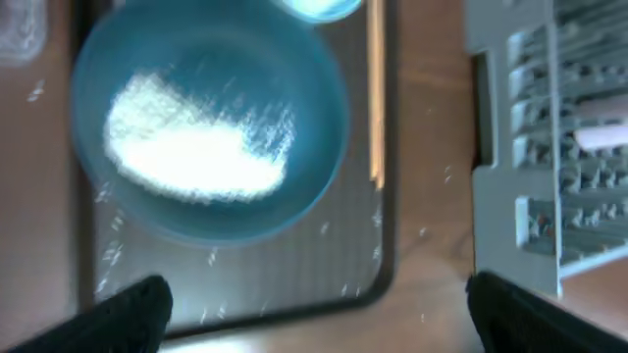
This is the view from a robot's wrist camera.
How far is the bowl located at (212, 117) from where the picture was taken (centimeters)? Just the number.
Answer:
27.7
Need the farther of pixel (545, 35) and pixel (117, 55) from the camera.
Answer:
pixel (545, 35)
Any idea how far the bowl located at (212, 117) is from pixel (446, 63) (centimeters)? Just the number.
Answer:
29.8
